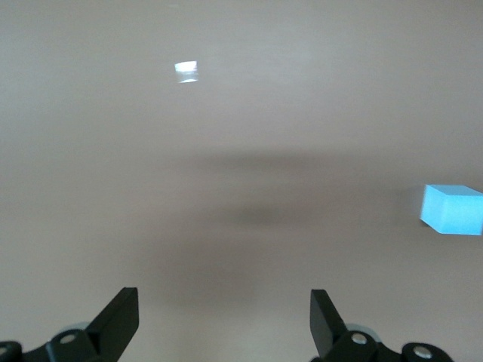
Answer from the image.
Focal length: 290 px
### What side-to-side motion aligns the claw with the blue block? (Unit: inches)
Right by 12.6 inches.

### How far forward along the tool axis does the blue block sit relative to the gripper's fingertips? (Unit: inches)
10.6 inches.

